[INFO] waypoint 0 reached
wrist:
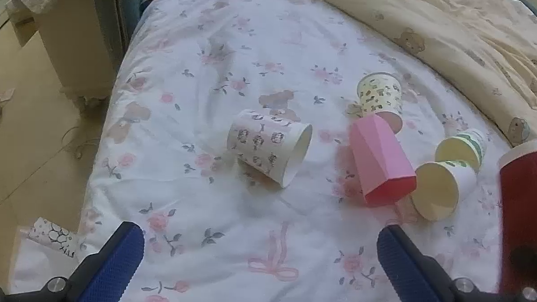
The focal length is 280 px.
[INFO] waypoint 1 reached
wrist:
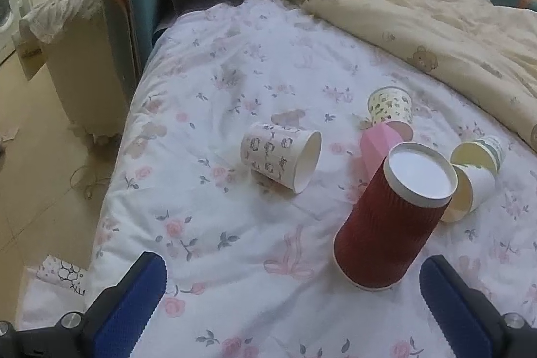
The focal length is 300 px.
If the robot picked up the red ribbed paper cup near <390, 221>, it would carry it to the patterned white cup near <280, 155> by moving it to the left in the frame.
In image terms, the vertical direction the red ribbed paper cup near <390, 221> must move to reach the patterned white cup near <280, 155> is up.
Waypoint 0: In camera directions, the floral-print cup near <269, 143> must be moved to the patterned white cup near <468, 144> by 263mm right, 1mm down and 20mm forward.
